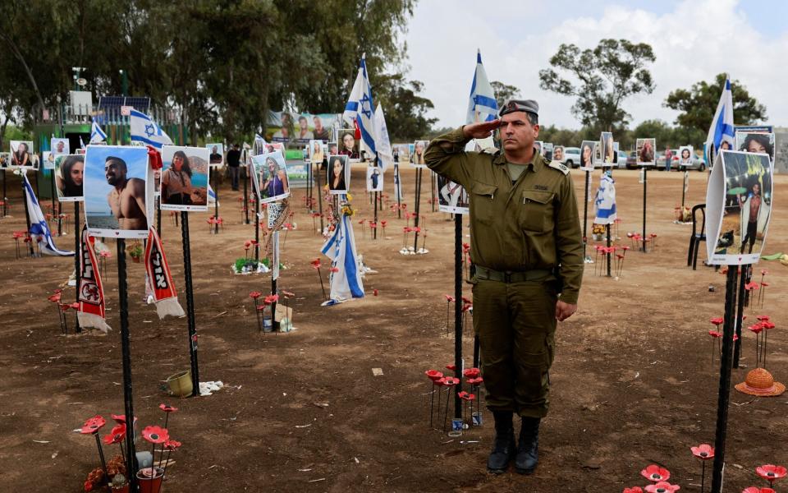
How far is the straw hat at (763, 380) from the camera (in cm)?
546.1
